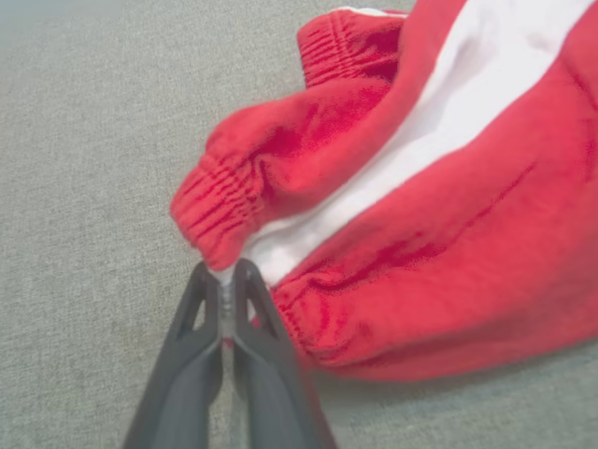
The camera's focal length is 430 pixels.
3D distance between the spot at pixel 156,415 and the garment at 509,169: 109 millimetres
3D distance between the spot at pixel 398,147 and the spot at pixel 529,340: 65 millimetres
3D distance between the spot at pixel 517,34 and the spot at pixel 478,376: 107 millimetres
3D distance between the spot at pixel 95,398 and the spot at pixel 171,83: 159 millimetres
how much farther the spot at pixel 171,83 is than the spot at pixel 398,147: 96 millimetres
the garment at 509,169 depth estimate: 126 millimetres
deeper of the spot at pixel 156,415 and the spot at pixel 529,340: the spot at pixel 529,340
